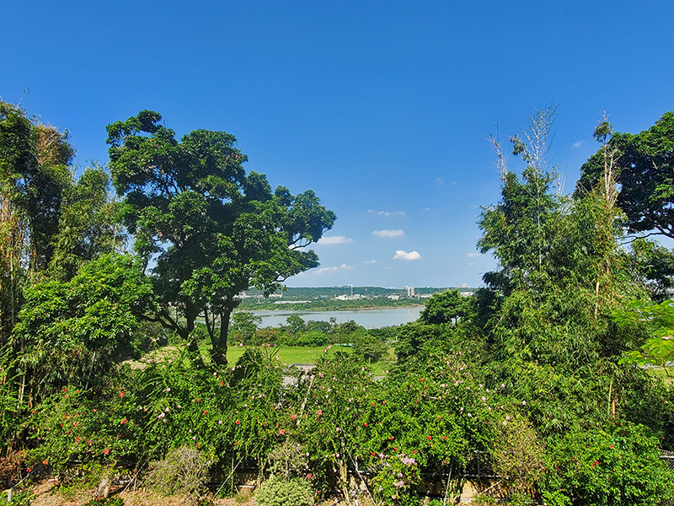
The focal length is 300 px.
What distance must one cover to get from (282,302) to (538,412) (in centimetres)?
7673

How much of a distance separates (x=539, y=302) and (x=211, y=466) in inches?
233

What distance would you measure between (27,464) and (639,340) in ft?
29.1

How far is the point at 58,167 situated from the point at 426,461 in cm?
755

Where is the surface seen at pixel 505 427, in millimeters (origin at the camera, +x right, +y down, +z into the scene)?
(1990, 2050, 3572)

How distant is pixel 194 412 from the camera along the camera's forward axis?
3.80 metres

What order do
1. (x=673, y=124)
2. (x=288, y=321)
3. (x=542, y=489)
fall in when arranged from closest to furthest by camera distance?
(x=542, y=489)
(x=673, y=124)
(x=288, y=321)

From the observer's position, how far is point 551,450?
11.3 feet

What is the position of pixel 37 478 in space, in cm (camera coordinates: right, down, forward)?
(-408, 307, 413)

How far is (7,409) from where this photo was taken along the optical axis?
398 cm

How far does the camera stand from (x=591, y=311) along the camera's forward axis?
5.02 metres

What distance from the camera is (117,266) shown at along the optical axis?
17.5 ft

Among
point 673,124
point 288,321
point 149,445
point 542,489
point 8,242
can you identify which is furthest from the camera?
point 288,321

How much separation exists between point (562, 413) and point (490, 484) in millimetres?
1451

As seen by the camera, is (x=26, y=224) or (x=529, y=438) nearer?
(x=529, y=438)

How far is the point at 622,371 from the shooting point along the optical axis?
4.62 metres

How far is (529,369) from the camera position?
4910 millimetres

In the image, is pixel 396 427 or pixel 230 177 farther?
pixel 230 177

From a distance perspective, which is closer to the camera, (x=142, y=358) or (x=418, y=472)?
(x=418, y=472)

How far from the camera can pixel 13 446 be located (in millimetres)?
4289

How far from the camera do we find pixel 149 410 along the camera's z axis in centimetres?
390

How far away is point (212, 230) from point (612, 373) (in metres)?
9.03

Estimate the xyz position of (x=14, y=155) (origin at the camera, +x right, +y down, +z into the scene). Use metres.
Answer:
(-5.02, -1.52, 4.73)
